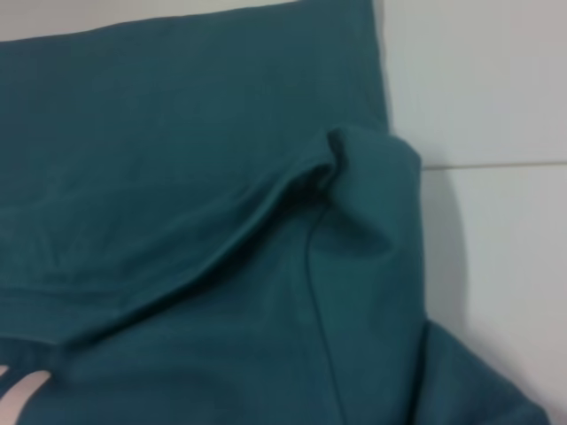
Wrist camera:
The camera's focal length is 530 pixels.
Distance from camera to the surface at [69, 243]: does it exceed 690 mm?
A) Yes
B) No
B
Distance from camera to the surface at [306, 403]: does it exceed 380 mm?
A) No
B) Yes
A
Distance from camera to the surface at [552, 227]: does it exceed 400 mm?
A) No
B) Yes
A
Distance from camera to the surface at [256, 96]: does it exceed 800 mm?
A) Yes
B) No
B
